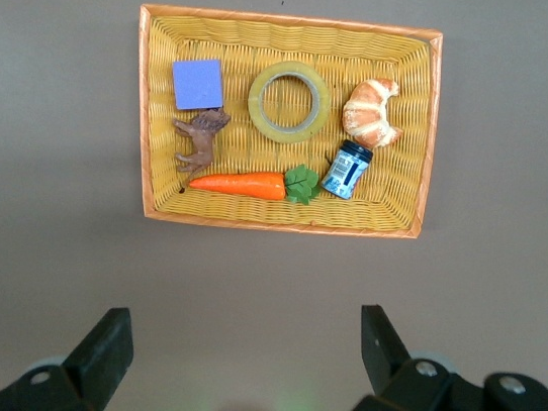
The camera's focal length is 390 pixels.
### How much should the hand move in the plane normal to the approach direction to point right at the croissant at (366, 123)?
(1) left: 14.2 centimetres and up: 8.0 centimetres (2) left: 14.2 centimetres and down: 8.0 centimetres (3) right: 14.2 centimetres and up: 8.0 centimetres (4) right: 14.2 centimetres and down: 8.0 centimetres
3

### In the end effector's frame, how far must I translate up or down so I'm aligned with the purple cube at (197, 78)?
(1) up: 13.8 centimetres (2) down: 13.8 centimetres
1

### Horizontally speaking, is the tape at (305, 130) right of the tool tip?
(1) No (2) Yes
2

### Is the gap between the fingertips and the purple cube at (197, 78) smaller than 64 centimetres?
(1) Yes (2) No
1

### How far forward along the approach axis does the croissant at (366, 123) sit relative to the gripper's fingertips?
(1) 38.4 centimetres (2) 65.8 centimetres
1

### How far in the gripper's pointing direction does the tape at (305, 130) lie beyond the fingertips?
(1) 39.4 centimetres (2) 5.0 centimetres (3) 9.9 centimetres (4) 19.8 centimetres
1

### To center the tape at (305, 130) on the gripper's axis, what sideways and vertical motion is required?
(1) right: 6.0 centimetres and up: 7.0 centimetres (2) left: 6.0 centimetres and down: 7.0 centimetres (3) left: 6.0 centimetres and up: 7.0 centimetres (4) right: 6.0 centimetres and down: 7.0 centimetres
1

